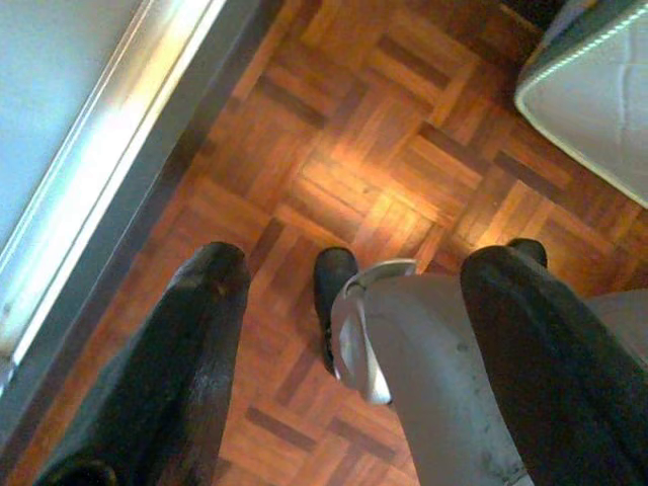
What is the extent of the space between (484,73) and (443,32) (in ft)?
0.281

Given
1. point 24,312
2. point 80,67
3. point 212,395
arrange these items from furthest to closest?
point 24,312, point 80,67, point 212,395

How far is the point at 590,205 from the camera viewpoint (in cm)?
64.1

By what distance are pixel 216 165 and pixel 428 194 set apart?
0.323 m

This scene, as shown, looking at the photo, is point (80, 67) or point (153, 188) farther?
point (153, 188)

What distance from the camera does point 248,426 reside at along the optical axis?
642mm

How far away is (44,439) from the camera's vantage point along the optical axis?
604mm

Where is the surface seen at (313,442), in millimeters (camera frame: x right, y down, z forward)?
(-22, 316, 646)

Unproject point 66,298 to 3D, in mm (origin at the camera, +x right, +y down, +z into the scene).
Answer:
(-322, 69, 507)

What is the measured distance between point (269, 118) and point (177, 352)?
587 mm

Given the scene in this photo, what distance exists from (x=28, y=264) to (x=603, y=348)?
0.556 m

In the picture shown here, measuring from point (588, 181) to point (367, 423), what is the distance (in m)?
0.512

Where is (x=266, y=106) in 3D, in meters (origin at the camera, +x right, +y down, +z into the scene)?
(-0.090, -0.200, 0.609)

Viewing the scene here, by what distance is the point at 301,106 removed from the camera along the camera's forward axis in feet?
2.010

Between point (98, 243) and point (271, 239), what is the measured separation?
23.1cm

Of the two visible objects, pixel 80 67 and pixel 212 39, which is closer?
pixel 80 67

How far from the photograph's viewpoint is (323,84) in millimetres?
612

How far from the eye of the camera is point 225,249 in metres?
0.094

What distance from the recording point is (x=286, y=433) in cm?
64.4

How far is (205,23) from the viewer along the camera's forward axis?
0.466 metres

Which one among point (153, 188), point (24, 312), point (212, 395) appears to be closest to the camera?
point (212, 395)

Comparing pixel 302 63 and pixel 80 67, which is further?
pixel 302 63

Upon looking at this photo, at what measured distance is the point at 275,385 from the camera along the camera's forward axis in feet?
2.096
